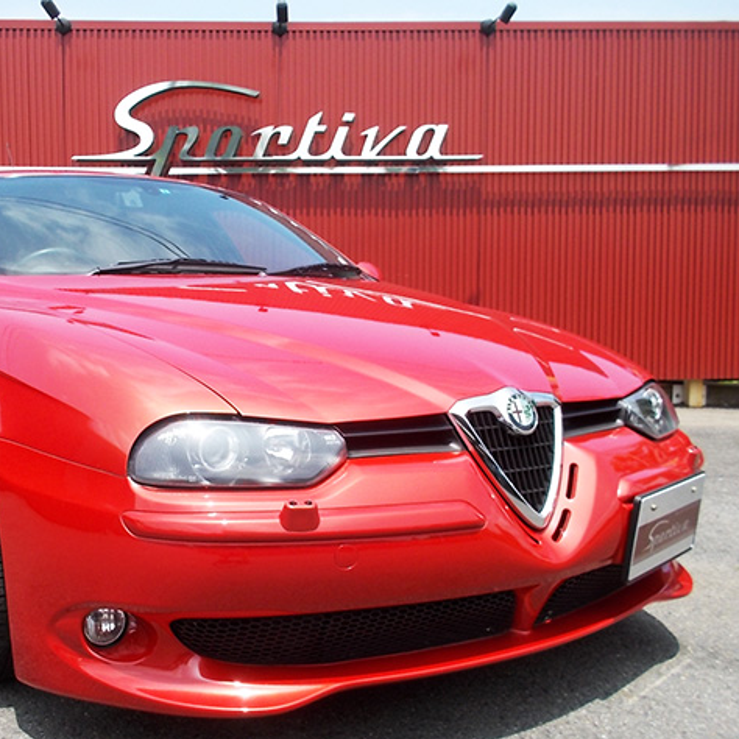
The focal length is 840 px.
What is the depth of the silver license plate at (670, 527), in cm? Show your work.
Opposite edges: (703, 473), (628, 581)
Physical size ≈ 27.2 cm
Apparent size = sqrt((703 - 628)^2 + (581 - 473)^2) = 131 px
Depth = focal length * physical size / apparent size = 840 * 27.2 / 131 = 174.4 cm
